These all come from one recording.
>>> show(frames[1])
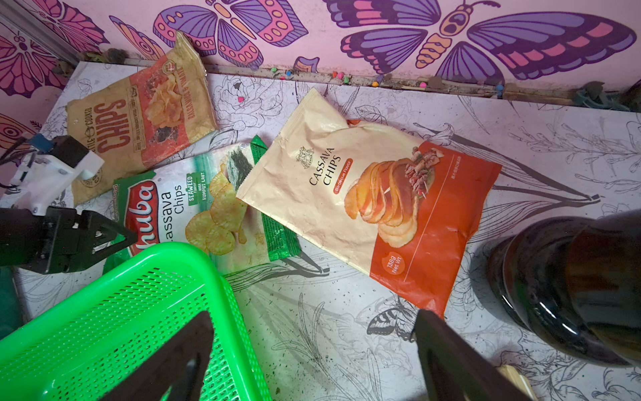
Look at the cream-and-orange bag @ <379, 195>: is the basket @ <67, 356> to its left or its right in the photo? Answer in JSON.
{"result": "left"}
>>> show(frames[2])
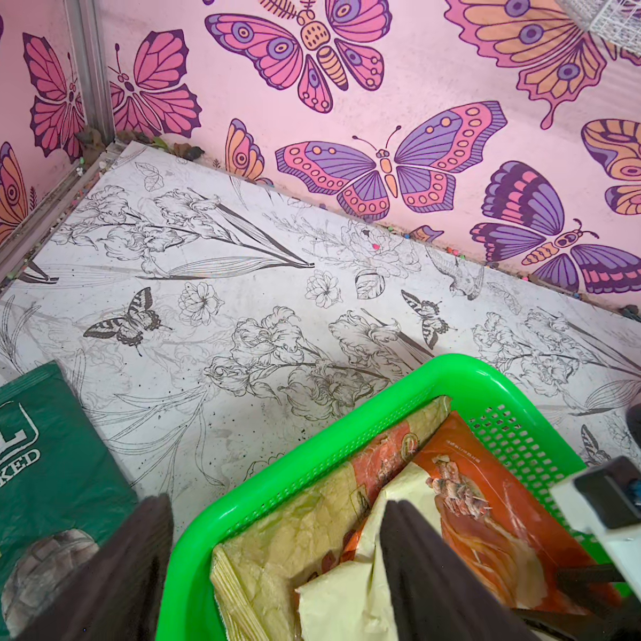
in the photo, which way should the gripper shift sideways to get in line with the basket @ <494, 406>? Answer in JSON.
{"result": "right"}
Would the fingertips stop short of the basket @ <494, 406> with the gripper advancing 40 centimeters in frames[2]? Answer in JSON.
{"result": false}
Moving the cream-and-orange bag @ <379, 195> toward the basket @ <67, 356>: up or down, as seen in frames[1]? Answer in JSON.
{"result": "down"}
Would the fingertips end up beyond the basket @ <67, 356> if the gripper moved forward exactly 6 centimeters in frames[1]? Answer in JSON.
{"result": false}
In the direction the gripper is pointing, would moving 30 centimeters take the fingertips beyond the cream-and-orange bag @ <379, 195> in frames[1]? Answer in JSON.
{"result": true}
